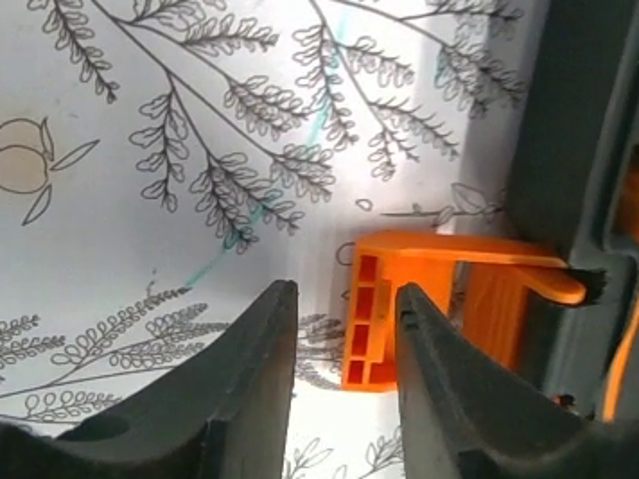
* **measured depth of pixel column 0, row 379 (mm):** 136
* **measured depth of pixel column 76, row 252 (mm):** 132
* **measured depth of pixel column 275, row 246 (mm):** 148
